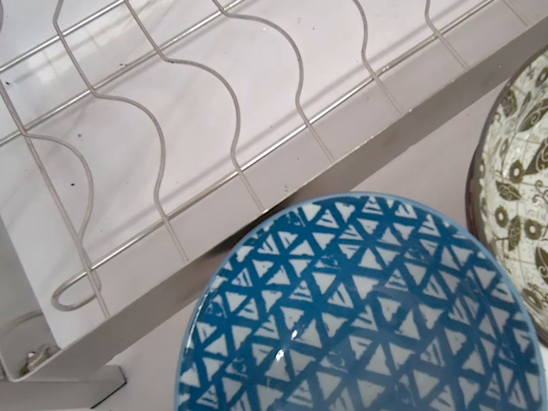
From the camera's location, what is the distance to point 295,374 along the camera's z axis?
16.2cm

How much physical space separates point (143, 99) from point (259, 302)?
0.520 feet

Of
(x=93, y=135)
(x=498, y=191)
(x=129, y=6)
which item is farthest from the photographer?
(x=129, y=6)

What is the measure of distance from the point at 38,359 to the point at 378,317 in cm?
12.6

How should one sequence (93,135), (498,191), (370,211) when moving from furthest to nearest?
(93,135)
(498,191)
(370,211)

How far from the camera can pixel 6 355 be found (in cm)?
15.4

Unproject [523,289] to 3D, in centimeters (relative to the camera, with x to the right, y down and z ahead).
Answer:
(10.0, 3.1, 14.5)

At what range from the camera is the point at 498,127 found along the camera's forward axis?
13.7 centimetres

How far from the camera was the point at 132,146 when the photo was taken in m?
0.253

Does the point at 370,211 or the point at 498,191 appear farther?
the point at 498,191

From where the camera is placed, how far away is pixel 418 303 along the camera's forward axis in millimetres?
144

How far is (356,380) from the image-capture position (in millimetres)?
157

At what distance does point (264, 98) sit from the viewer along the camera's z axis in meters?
0.244

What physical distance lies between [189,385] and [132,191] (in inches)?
5.14

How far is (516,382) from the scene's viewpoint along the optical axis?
0.355 feet

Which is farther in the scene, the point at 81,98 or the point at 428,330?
the point at 81,98

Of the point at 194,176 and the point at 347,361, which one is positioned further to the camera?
the point at 194,176

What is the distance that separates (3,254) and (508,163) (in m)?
0.218

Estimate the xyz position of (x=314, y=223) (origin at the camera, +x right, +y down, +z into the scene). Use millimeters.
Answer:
(15, 6, 141)

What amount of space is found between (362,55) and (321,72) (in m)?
0.026

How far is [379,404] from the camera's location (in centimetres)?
15.2

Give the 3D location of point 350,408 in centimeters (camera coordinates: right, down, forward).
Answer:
(3.1, 7.7, 15.5)

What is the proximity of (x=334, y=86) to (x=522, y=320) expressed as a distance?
166mm
